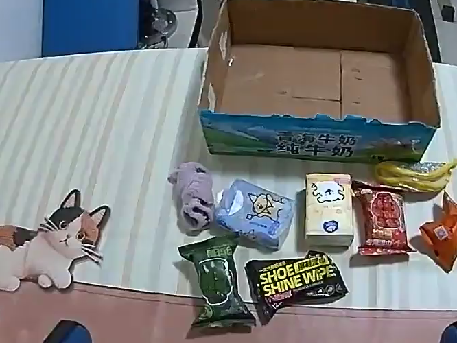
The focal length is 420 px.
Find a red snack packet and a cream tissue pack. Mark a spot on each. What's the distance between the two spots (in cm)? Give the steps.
Red snack packet: at (383, 219), depth ≈ 57.0 cm
Cream tissue pack: at (329, 213), depth ≈ 56.0 cm
Offset in the image plane ≈ 7.8 cm
Depth offset = 57.0 − 56.0 = 1.0 cm
Distance = √(offset in the image plane² + depth offset²) = √(7.8² + 1.0²) = 7.9 cm
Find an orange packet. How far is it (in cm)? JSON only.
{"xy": [449, 232], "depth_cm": 54.9}
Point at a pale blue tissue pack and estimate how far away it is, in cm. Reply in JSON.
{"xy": [254, 213], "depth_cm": 57.4}
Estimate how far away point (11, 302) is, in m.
0.551
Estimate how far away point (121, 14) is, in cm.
106.5
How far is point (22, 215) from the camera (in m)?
0.613
